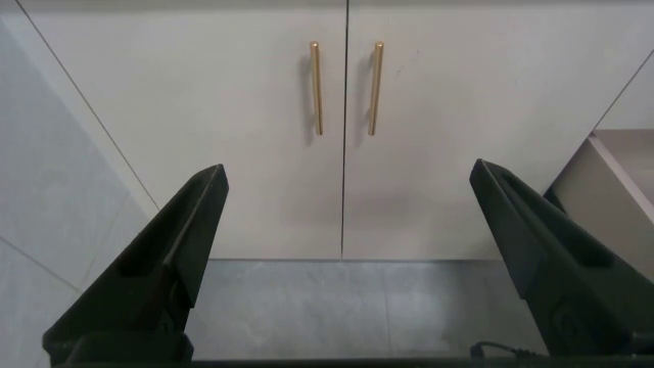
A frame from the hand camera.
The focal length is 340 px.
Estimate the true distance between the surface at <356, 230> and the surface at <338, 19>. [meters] around 0.457 meters
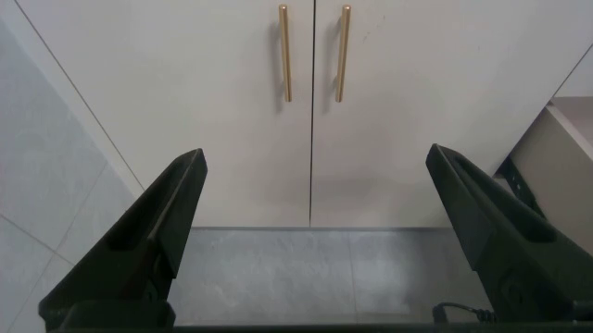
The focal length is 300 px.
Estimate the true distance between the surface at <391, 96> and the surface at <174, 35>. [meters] around 0.330 meters
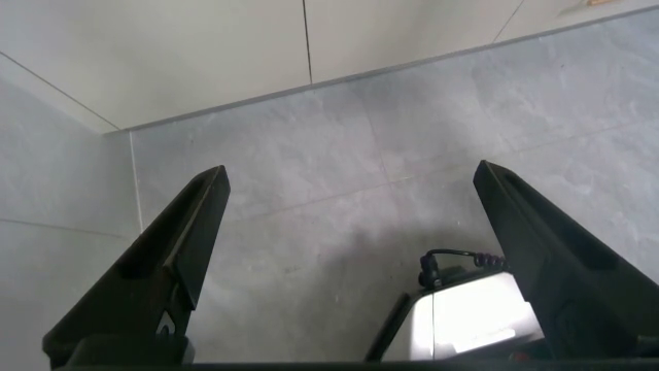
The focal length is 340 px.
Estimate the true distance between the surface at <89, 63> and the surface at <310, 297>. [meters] around 0.537 meters
